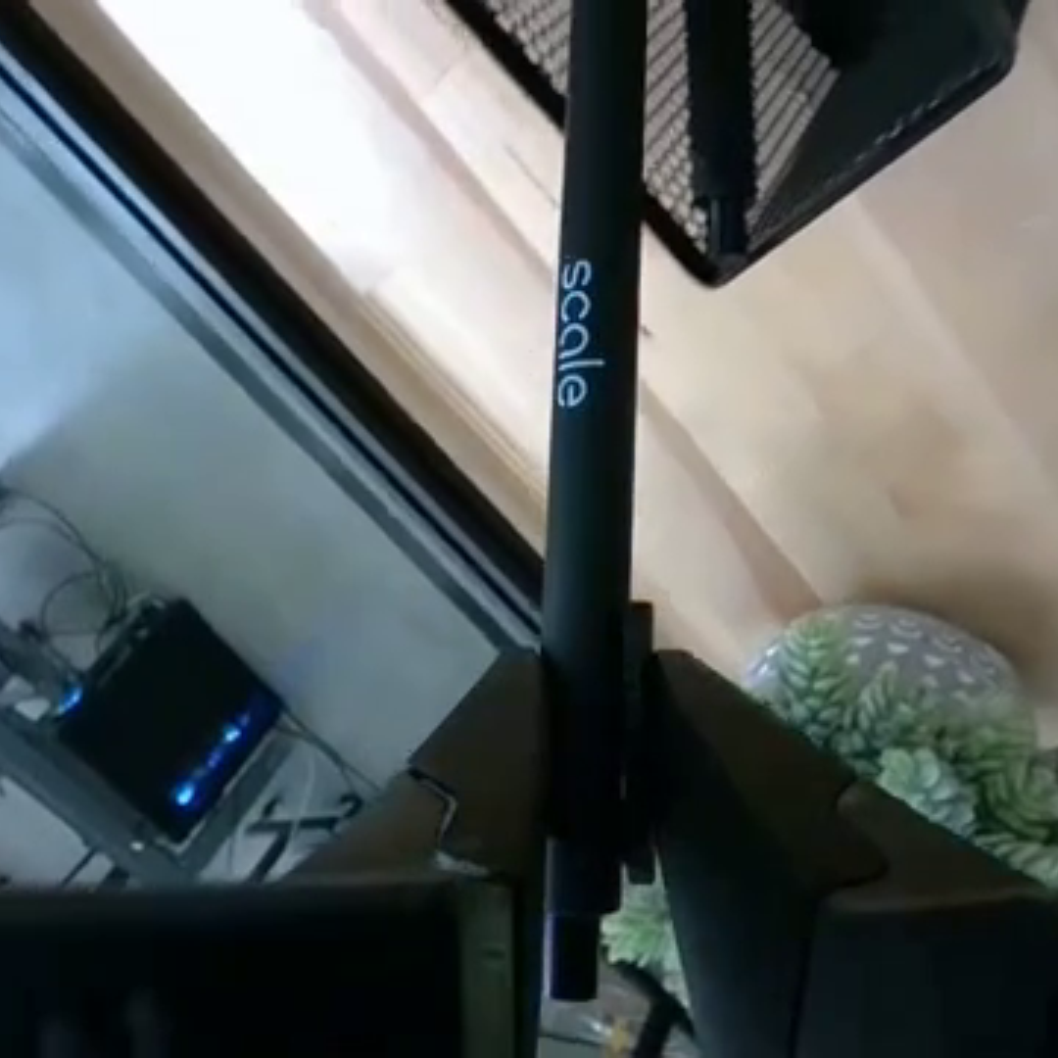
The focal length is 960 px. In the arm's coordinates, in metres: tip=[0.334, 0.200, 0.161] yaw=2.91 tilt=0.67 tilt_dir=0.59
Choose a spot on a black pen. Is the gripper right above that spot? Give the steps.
Black pen: pixel (589, 442)
Going straight down, the gripper lands at: (938, 138)
Gap right in the image ≈ -0.011 m
Gap up in the image ≈ 0.027 m (measured in the arm's xy plane; from this camera angle, the point appears below the landing spot)
Image right, in the arm's axes = (cos(yaw), sin(yaw)) = (cos(2.91), sin(2.91)) = (-0.973, 0.230)
Image up, in the arm's axes = (-sin(yaw), cos(yaw)) = (-0.230, -0.973)
Move = gap right × image right + gap up × image up = -0.011 × (-0.973, 0.230) + 0.027 × (-0.230, -0.973) = (0.004, -0.029) m
New position = tip + move = (0.334, 0.200) + (0.004, -0.029) = (0.338, 0.171) m
Distance to move = √(0.004² + (-0.029)²) = 0.029 m
Lined up (within 0.02 m)? 0.029 ≥ 0.02, so no
